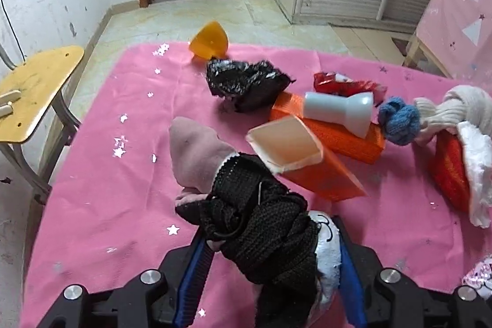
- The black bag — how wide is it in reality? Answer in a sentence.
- Measured across, the black bag comes to 41 mm.
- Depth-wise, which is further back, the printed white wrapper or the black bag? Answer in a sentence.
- Measured from the camera, the farther of the printed white wrapper and the black bag is the black bag.
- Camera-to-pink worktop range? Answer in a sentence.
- The camera sees the pink worktop at a depth of 173 mm.
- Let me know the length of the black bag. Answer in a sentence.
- Along its longest axis, the black bag measures 62 mm.
